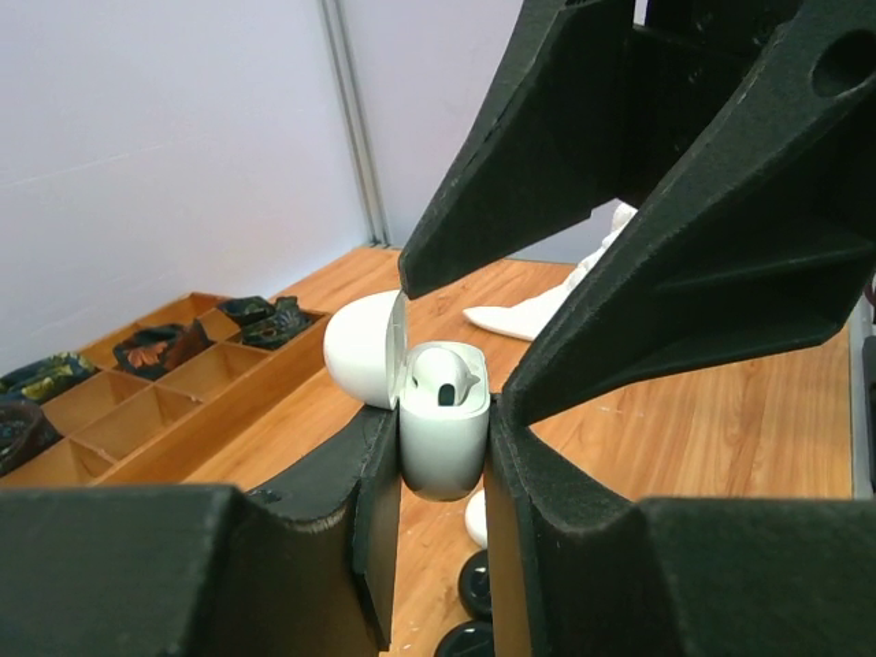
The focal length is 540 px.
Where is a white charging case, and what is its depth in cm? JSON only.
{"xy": [442, 438], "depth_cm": 11.0}
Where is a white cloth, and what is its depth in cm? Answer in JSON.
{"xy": [522, 320], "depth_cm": 60.5}
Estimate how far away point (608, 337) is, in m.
0.10
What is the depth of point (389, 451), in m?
0.10
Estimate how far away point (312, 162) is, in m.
0.87
